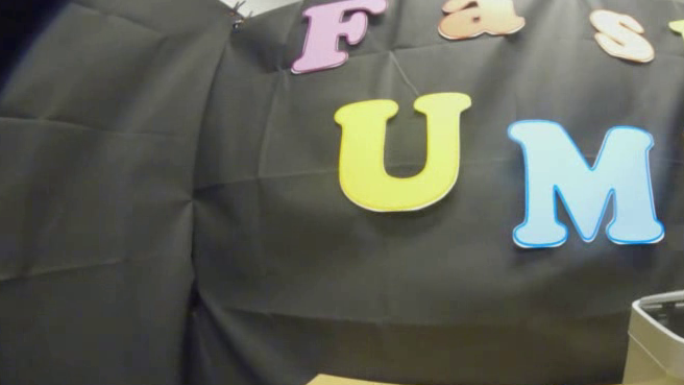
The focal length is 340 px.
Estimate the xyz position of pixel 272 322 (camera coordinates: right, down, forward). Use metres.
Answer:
(-0.214, 0.390, 0.854)

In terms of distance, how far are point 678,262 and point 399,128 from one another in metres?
0.784

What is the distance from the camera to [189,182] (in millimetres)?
1047

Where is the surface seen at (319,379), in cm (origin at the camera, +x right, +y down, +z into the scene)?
(-9.6, 54.4, 76.1)

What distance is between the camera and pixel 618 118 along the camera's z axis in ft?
1.917

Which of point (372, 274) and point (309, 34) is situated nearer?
point (372, 274)

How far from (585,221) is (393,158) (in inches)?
18.73

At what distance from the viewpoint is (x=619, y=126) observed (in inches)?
22.71

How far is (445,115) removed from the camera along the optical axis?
76.6 cm

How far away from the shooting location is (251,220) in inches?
36.50

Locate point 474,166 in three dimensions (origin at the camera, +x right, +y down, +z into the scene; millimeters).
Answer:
(294, -73, 709)

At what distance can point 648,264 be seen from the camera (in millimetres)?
486

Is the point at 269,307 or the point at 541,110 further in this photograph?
the point at 269,307

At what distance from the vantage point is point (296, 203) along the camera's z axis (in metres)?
0.876

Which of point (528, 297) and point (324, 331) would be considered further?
point (324, 331)

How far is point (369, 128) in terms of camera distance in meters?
0.837

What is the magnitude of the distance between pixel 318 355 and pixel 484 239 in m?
0.548

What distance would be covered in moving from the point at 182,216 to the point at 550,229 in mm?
1043

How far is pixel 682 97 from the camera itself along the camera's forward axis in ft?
1.648

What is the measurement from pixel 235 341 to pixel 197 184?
567 mm

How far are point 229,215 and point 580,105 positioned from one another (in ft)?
3.272
